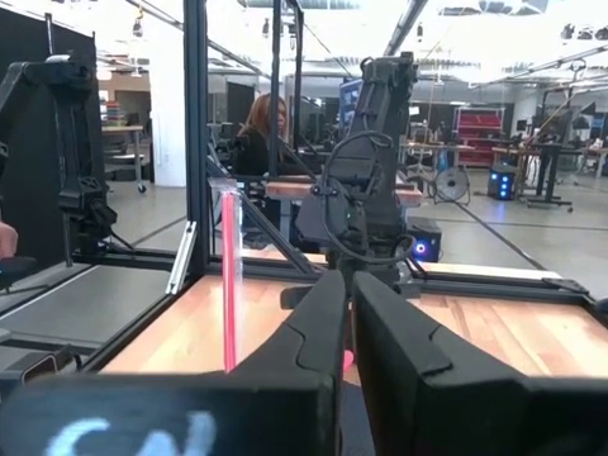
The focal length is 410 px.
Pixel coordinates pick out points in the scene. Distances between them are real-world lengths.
How far is the spot at 128,61 located from the spot at 607,124? Roughly is fine. -> Approximately 5.5 m
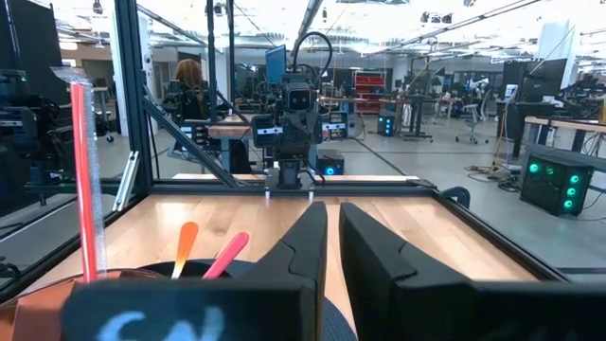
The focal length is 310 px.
How far is the spot at 486,214 located from the spot at 574,173? Roughly is fine. -> Approximately 0.9 m
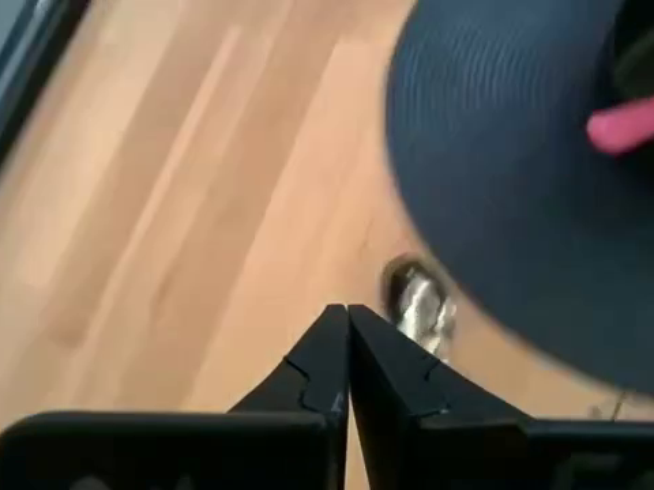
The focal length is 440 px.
How far is the spot at 327,40 located from the spot at 620,340? Roughly is fine. -> Approximately 0.3 m
